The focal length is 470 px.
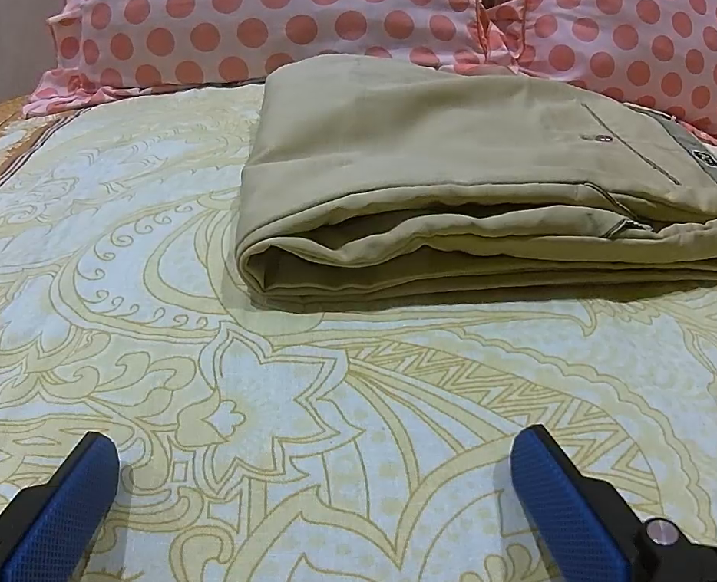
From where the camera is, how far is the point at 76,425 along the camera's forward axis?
0.362 feet

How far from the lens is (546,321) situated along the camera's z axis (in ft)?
0.513

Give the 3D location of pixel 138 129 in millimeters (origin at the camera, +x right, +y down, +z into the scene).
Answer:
(-156, -118, 300)

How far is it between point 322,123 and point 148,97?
26.2cm

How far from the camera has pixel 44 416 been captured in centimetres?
11.0

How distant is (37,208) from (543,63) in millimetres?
469

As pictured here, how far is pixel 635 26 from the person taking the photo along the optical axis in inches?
14.62

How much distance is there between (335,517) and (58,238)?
0.569ft

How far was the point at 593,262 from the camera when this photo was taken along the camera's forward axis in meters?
0.165

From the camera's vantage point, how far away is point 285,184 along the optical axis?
165 millimetres

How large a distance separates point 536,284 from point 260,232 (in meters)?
0.102

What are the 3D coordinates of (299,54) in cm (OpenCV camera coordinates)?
(-5.0, -21.7, 39.0)

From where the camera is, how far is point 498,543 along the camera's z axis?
9.5cm

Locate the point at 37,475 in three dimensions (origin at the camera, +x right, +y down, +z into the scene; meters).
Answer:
(-0.084, 0.049, 0.096)

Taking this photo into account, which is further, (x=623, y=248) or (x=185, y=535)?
(x=623, y=248)

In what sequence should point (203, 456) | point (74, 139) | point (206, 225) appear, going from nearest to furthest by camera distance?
point (203, 456) < point (206, 225) < point (74, 139)

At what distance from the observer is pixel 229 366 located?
133 millimetres

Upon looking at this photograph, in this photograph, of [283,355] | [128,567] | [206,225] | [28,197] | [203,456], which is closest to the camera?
[128,567]

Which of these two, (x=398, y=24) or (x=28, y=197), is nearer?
(x=28, y=197)

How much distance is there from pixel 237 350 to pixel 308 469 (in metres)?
0.046

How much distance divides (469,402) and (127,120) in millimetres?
333

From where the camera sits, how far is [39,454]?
0.332 feet

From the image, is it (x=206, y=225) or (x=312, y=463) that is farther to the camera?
(x=206, y=225)
